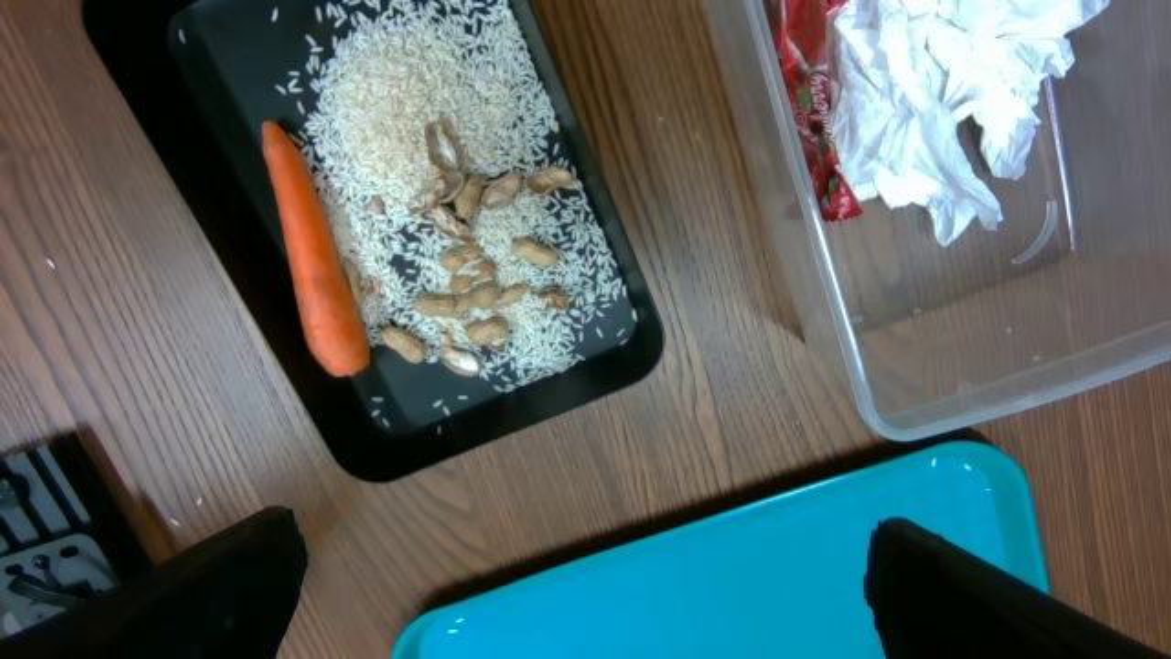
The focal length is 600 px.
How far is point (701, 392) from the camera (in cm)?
35.3
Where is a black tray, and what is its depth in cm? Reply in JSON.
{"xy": [209, 149], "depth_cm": 30.2}
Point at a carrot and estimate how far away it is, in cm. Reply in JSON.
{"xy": [332, 319], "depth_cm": 30.8}
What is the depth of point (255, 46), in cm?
29.3
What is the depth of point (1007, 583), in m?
0.07
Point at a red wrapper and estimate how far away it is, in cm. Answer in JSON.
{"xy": [791, 35], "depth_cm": 27.3}
